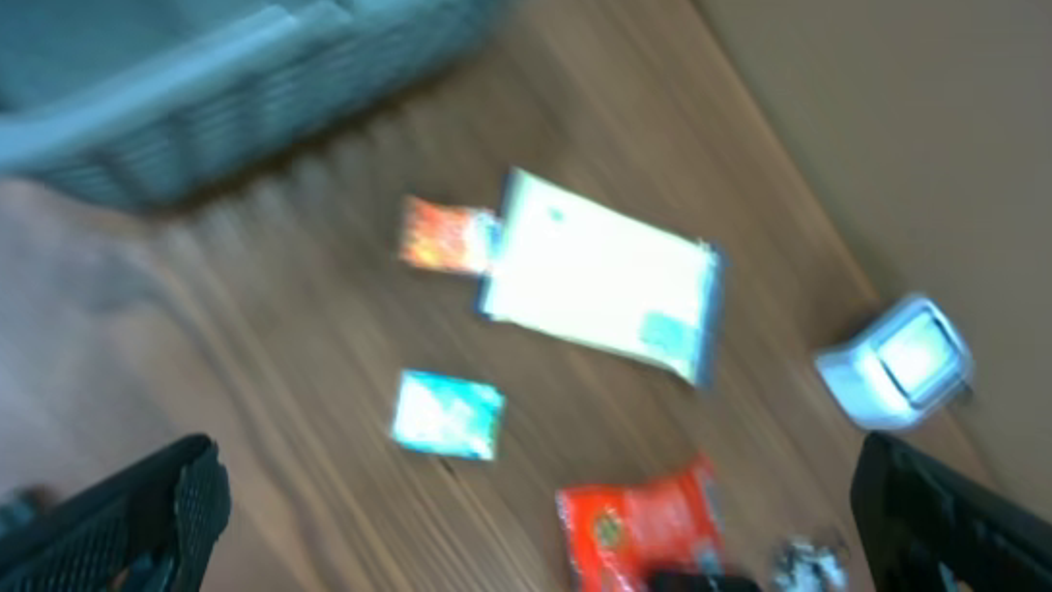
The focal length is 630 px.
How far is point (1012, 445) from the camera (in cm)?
75.6
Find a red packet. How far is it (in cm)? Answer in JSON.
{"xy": [447, 233], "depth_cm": 51.4}
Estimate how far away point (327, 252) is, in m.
0.501
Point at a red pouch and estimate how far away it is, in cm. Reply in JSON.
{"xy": [641, 531], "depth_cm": 53.3}
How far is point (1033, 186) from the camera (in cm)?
57.6
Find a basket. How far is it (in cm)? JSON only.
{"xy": [159, 29], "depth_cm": 45.4}
